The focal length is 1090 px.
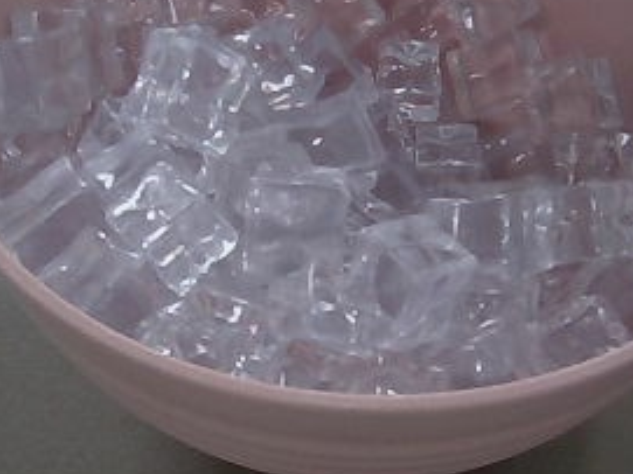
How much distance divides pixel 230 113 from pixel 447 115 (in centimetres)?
7.9

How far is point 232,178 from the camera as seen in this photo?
0.256 m

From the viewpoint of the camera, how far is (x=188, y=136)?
26.2 centimetres

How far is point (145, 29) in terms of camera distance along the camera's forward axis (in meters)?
0.302

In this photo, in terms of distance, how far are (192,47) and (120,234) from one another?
5.9cm

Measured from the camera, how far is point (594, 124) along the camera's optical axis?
0.305 meters

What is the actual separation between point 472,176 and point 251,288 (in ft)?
0.288

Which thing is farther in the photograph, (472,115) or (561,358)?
(472,115)

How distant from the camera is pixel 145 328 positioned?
0.733 feet

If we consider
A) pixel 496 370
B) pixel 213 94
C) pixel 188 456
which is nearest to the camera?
pixel 496 370

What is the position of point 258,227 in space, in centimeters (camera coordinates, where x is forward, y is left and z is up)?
(24.7, 1.3, 0.2)

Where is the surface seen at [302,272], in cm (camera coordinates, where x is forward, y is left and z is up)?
(23.9, 0.3, -0.8)

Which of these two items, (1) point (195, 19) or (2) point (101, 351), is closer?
(2) point (101, 351)

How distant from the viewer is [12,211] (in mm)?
240

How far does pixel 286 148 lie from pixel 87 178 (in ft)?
0.164

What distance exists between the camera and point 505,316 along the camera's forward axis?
24.1 centimetres

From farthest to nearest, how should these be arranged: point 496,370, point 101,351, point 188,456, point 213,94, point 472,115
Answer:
1. point 472,115
2. point 188,456
3. point 213,94
4. point 496,370
5. point 101,351

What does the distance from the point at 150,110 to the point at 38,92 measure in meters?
0.030

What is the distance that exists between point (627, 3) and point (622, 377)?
0.457 feet

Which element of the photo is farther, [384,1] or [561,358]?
[384,1]

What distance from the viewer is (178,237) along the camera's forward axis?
0.240m

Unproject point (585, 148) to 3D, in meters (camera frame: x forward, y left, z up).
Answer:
(0.302, -0.074, 0.024)

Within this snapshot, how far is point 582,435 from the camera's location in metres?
0.299
